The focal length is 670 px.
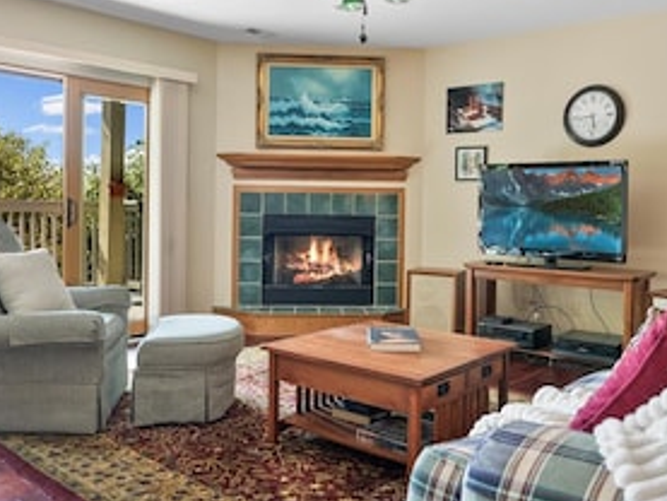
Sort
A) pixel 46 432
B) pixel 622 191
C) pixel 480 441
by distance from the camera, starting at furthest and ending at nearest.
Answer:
pixel 622 191 > pixel 46 432 > pixel 480 441

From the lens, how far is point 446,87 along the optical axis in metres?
5.36

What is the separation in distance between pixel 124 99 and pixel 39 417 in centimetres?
264

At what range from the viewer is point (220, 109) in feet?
17.5

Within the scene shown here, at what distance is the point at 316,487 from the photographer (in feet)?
8.33

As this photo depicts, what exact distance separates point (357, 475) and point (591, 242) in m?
2.47

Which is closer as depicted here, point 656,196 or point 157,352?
point 157,352

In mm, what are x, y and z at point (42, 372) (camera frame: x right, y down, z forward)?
(-1274, 521, 2961)

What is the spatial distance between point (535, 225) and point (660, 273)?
33.5 inches

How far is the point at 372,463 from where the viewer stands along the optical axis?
277 cm

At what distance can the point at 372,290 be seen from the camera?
5409mm

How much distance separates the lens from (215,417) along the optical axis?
10.4 feet

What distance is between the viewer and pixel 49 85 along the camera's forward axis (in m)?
4.56

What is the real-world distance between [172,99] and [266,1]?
1.25 metres

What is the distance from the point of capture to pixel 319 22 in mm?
4650

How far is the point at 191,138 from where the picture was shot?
17.1 feet

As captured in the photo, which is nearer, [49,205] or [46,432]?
[46,432]

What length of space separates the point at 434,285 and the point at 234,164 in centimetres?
181

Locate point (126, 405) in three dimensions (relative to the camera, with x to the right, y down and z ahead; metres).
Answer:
(-1.04, 0.77, 3.41)

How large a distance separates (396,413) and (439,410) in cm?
21

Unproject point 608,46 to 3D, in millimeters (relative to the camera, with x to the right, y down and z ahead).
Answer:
(1889, -1412, 4524)

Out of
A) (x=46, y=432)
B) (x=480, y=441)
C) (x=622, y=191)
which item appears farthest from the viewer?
(x=622, y=191)
